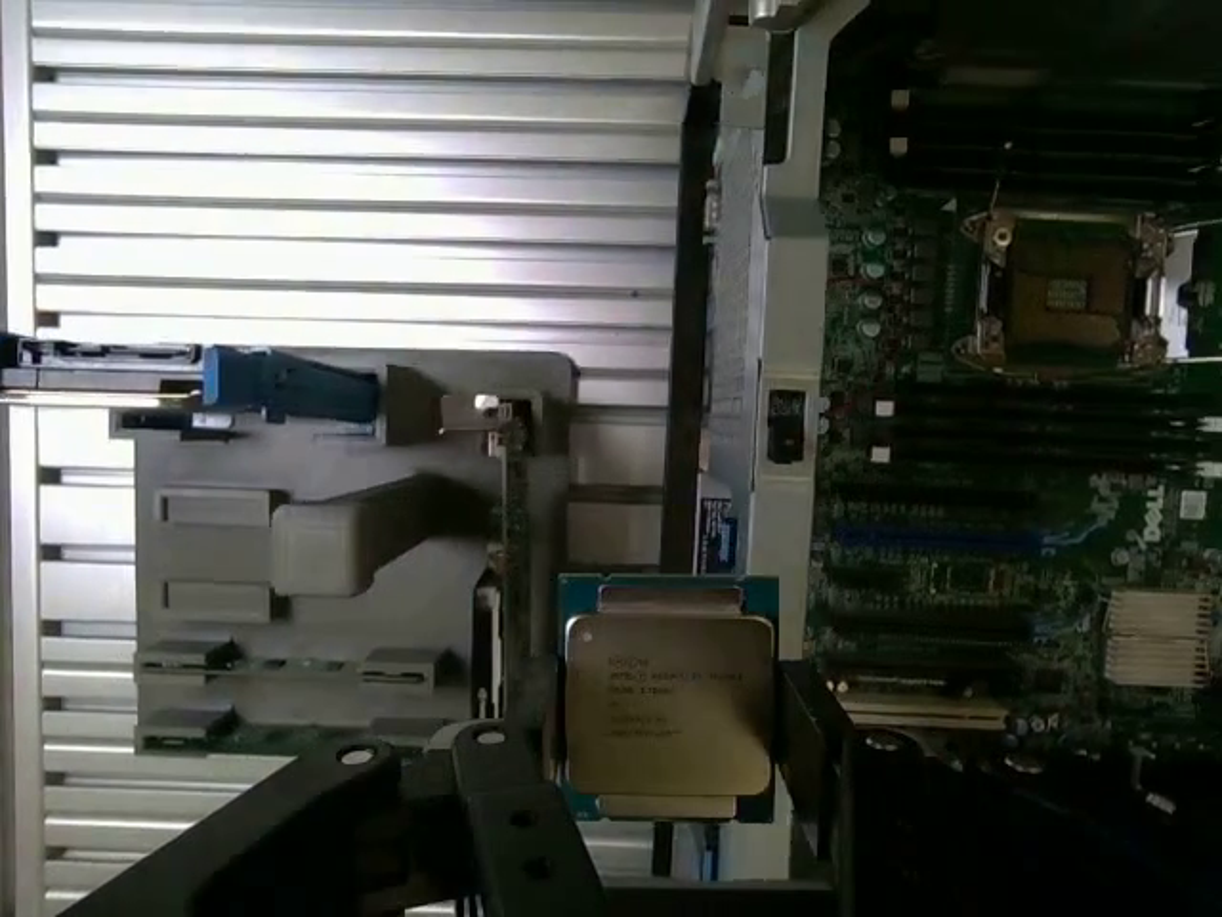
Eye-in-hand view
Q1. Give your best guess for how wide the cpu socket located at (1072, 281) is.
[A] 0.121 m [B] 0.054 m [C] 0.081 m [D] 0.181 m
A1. [C]

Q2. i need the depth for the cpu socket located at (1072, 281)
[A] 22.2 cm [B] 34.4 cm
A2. [B]

